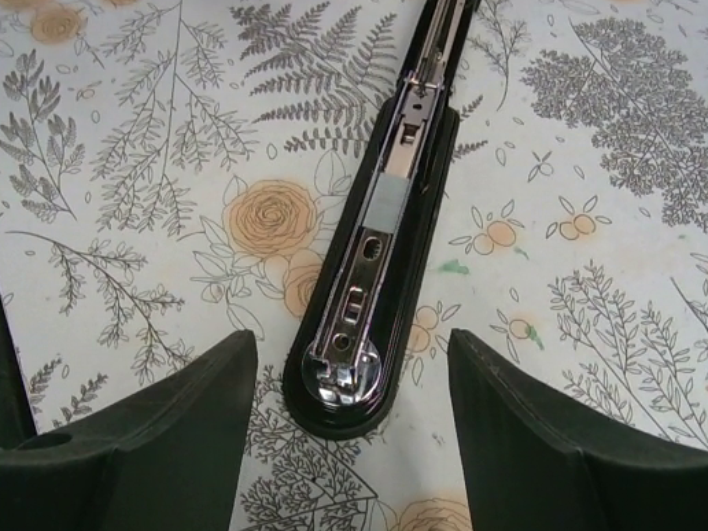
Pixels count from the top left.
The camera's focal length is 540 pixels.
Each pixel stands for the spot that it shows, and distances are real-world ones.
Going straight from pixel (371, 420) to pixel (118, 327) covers 11 cm.
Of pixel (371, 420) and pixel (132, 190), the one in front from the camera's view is pixel (371, 420).
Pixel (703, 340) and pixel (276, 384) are 17 cm apart.
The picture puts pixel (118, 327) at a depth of 21 cm.
